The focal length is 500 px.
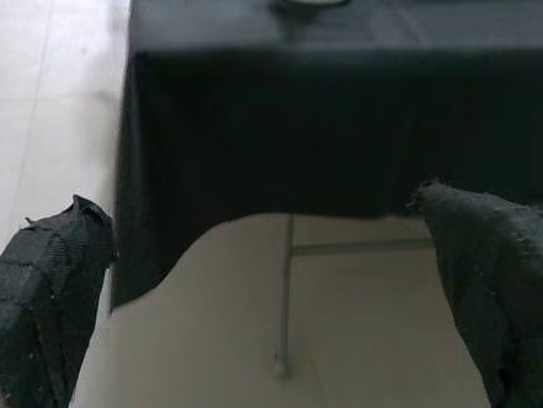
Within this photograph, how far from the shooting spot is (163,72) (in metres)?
0.301

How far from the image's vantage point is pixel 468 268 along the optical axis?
9.0 cm

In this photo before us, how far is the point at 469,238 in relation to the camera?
8.8 centimetres

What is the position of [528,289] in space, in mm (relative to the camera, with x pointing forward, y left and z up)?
(74, -36, -12)

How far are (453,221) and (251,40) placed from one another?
23.7cm

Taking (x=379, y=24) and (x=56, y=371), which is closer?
(x=56, y=371)

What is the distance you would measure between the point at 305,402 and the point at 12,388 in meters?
0.856

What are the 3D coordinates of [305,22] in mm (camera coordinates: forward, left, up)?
(319, -22, 117)

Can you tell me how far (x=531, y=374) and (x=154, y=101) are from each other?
276 mm

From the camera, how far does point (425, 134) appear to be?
335mm

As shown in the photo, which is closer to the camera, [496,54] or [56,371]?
[56,371]

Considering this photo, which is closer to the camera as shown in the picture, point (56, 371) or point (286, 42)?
point (56, 371)

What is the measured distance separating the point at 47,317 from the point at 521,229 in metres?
0.072

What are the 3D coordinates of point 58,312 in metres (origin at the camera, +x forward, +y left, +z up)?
(0.076, 0.033, -0.017)

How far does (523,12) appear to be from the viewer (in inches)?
13.53

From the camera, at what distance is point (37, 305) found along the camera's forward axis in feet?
0.228

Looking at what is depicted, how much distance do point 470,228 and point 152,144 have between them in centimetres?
27.0

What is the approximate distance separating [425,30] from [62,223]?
295 mm

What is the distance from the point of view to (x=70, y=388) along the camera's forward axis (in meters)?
0.084

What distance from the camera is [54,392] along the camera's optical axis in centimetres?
7.6

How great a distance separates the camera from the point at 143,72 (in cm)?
29.9
